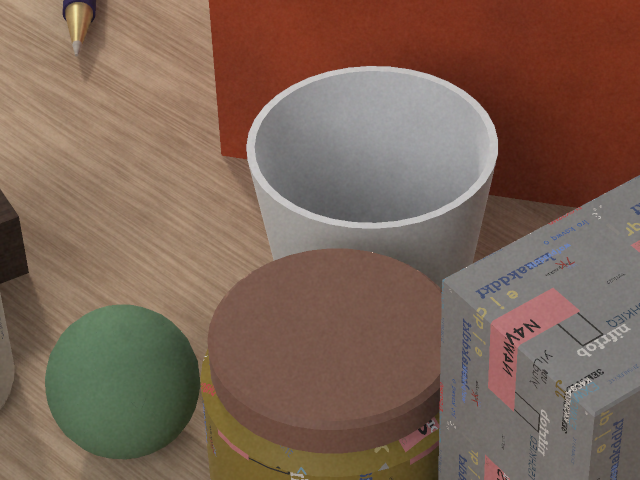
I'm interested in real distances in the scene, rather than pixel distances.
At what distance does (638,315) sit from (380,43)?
277 mm

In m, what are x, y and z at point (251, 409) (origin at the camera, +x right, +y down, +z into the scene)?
(-0.021, 0.053, 0.619)

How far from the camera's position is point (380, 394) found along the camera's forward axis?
2.031 ft

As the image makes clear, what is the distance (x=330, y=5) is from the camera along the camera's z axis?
2.606 ft

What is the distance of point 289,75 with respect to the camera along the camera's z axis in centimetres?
82.4

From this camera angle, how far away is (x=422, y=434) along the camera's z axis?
2.062ft

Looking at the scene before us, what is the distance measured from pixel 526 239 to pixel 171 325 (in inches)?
7.46

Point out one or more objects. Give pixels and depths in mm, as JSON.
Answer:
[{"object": "ball", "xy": [122, 382], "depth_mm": 700}]

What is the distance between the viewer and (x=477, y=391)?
22.66 inches

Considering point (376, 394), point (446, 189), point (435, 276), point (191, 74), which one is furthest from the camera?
point (191, 74)

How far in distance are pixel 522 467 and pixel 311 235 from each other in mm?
154

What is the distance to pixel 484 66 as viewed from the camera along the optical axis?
795 millimetres

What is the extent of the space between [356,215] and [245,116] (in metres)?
0.088

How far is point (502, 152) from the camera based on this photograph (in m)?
0.823

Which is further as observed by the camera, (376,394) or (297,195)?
(297,195)

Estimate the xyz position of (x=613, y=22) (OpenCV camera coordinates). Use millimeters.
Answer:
(113, -84, 765)

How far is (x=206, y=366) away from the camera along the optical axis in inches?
25.80

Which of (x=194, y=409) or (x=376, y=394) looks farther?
(x=194, y=409)
